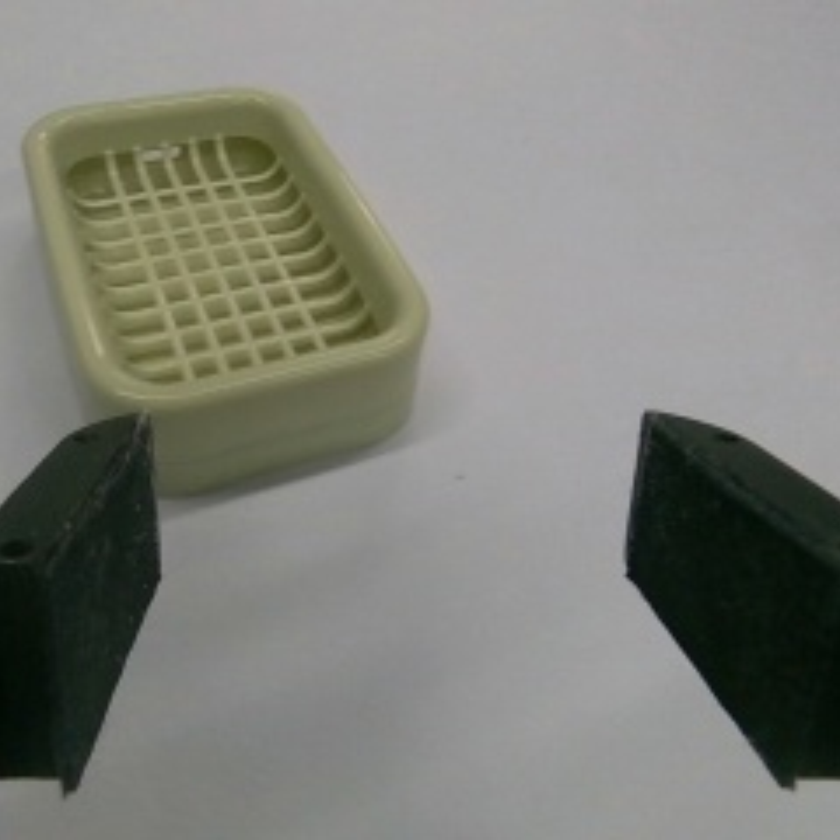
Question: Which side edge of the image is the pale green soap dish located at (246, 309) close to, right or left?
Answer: Left

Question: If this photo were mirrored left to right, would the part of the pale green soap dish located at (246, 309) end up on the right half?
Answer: Yes

